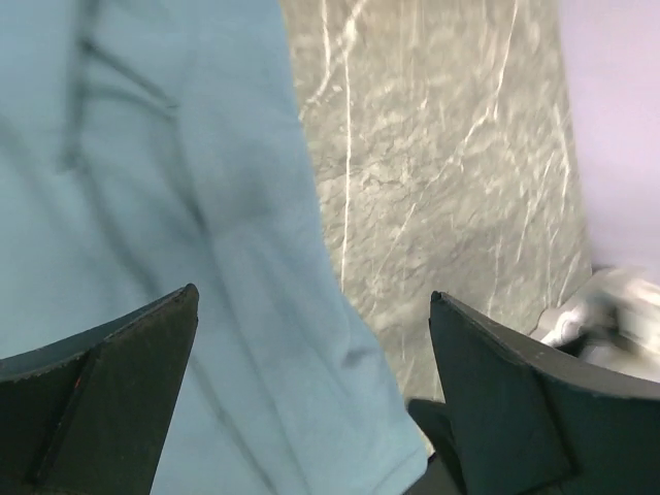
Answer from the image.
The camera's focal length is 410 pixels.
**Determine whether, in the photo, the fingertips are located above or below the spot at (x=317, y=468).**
In the photo, the fingertips are above the spot at (x=317, y=468).

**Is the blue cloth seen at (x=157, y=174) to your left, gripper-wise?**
yes

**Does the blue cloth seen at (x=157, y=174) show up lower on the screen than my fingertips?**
No.

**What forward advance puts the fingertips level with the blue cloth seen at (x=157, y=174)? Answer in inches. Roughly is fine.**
The blue cloth seen at (x=157, y=174) is 5 in ahead.

